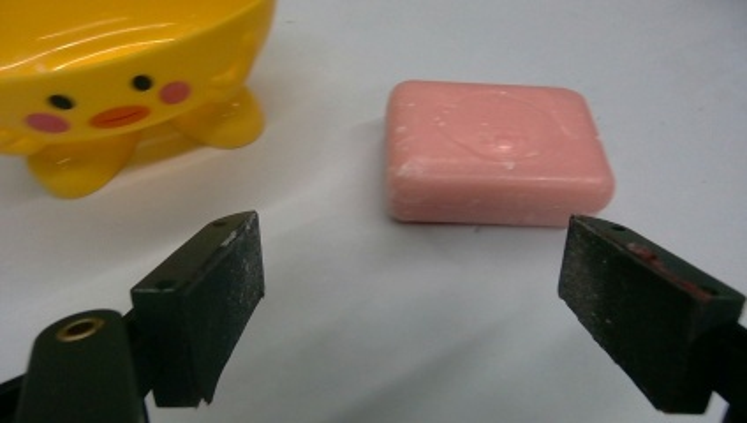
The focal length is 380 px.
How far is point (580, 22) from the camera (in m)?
0.22
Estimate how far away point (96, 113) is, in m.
0.11
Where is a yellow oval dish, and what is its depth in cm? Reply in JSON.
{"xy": [117, 66], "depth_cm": 10.2}
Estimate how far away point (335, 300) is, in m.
0.13
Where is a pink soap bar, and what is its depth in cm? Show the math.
Pixel: (495, 161)
Edges: (388, 150), (605, 157)
Size in the image = √((605 − 388)² + (157 − 150)²) = 217 px
Actual size ≈ 7.5 cm
Depth = focal length × actual size ÷ size in the image = 380 × 7.5 ÷ 217 = 13.1 cm
